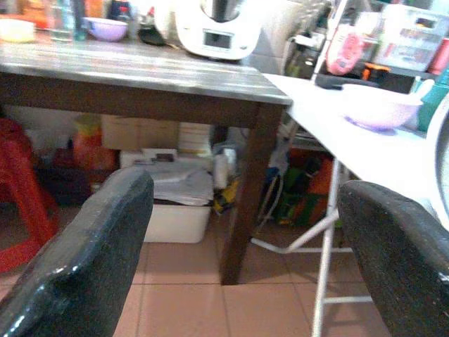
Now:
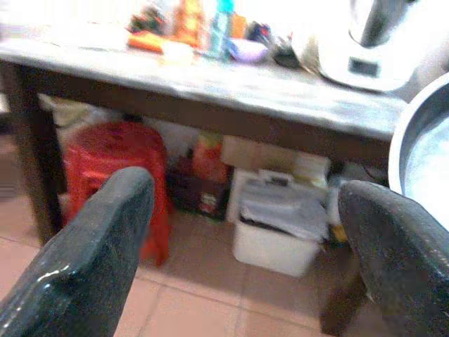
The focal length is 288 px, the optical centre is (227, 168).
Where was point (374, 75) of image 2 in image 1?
[227, 46]
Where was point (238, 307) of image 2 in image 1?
[142, 284]
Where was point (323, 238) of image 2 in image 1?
[212, 203]
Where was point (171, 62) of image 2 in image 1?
[8, 42]
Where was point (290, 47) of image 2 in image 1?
[152, 24]
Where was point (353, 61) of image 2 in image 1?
[207, 34]
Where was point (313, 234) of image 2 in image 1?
[203, 201]
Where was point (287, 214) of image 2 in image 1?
[175, 186]
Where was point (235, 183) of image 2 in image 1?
[123, 167]
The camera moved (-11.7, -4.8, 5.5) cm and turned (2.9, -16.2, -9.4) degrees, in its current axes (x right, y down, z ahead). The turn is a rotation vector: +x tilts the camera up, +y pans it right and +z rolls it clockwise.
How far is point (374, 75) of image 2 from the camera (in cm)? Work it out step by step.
Match in image 1: (227, 46)
Lens distortion: small
With the camera's turn undone = (227, 46) rotated by (-2.9, 16.2, 9.4) degrees = (329, 66)
Shift in x = 329 - 374 = -45 px
Pixels from centre = 329 - 227 = 102 px
Depth = (focal length × move right - pixels from centre × move ahead) / shift = (288 × (-11.7) - 102 × 5.5) / (-45) = (-3369.6 - 561) / (-45) = -3930.6 / (-45) = 87.3 cm
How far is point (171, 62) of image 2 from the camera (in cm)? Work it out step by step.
Match in image 1: (8, 42)
Lens distortion: small
With the camera's turn undone = (8, 42) rotated by (-2.9, 16.2, 9.4) degrees = (136, 52)
Shift in x = 136 - 171 = -35 px
Pixels from centre = 136 - 227 = -91 px
Depth = (focal length × move right - pixels from centre × move ahead) / shift = (288 × (-11.7) - (-91) × 5.5) / (-35) = (-3369.6 - (-500.5)) / (-35) = -2869.1 / (-35) = 82.0 cm
